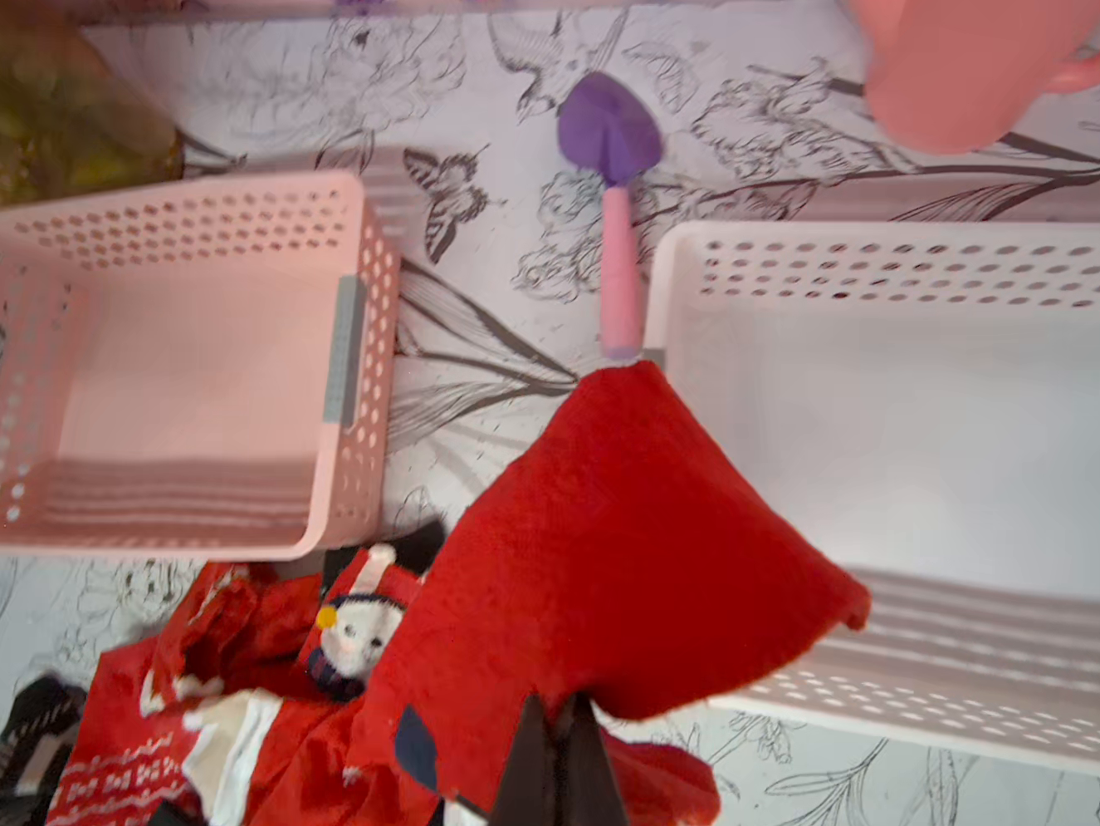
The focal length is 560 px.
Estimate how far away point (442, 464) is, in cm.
36.3
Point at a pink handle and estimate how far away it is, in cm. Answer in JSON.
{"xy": [620, 253], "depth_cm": 34.8}
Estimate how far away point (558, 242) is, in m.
0.388
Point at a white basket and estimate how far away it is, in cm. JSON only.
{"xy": [1019, 411], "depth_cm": 30.7}
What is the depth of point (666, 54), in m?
0.410
